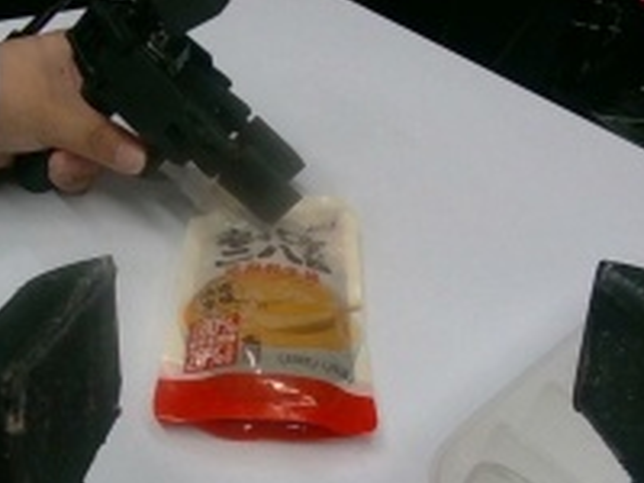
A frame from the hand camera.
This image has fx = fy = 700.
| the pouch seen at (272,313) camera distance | 0.310 metres. |
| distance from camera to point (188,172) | 0.405 metres. |
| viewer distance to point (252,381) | 0.278 metres. |
